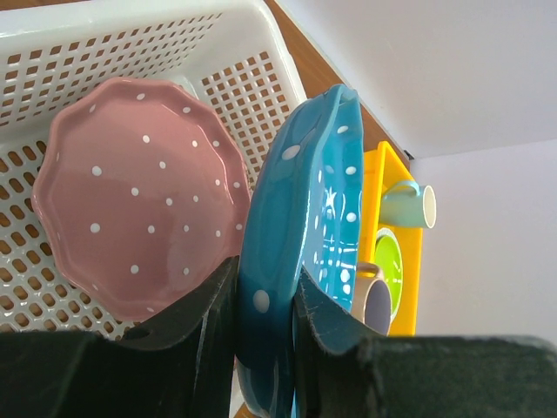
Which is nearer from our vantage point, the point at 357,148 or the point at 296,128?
the point at 296,128

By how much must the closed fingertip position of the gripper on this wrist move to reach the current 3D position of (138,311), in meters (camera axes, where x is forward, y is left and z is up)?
(0.103, 0.100, -0.050)

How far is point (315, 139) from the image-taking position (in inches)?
5.16

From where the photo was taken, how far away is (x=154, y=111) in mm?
283

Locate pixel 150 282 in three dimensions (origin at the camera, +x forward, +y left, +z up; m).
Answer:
(0.270, 0.107, -0.057)

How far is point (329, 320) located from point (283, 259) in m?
0.04

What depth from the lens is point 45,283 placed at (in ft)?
0.79

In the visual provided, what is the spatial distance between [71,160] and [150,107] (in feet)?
0.27

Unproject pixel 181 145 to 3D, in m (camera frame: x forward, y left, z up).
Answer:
(0.304, 0.092, 0.059)

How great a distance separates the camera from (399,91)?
0.69m

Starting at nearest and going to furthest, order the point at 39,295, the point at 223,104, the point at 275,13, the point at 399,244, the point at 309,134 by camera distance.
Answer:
the point at 309,134
the point at 39,295
the point at 223,104
the point at 275,13
the point at 399,244

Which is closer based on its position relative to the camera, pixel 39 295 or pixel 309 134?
pixel 309 134

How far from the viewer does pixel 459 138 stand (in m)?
0.83

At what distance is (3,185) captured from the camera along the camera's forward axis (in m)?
0.22

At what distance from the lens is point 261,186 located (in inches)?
4.98

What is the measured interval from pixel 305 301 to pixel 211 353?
0.094 feet

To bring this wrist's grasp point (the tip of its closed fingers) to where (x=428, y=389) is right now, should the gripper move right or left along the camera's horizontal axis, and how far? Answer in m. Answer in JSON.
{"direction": "right", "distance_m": 0.021}

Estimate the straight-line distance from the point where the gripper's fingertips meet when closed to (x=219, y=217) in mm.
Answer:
198

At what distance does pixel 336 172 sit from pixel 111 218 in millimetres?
167

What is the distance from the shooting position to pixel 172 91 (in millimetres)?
286

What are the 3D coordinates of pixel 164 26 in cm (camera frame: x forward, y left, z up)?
(22.8, 8.2, 12.6)

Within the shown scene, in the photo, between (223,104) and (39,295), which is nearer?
(39,295)

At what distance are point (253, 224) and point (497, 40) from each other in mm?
608

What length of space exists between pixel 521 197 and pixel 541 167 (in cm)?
8.0

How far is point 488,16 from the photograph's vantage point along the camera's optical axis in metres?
0.49

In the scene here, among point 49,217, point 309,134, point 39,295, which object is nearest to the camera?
point 309,134

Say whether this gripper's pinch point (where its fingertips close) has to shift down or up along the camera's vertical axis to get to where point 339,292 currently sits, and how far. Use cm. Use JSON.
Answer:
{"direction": "down", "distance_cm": 3.8}
